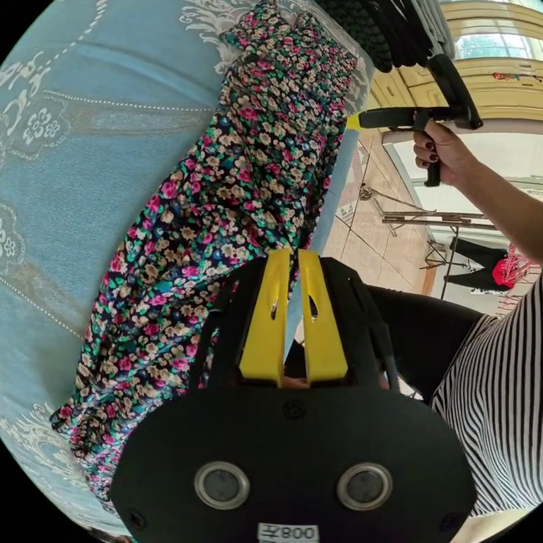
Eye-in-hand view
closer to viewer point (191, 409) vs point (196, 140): point (191, 409)
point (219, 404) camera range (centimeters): 5.1
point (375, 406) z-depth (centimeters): 4.5
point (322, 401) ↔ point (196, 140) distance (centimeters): 19.9
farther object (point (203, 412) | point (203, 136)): point (203, 136)
